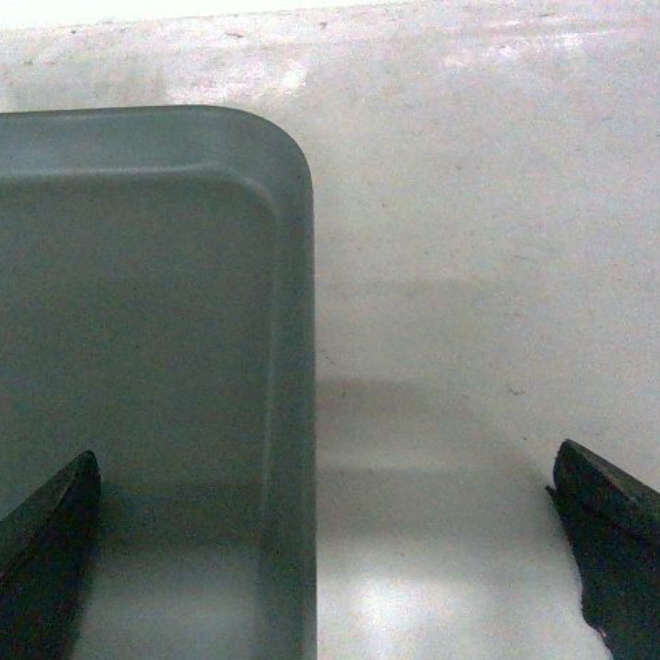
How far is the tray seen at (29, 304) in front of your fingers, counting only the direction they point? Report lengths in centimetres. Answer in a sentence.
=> Along the gripper's pointing direction, the tray seen at (29, 304) lies ahead of the fingertips by 4.5 centimetres.
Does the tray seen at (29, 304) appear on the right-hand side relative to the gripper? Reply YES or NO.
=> NO
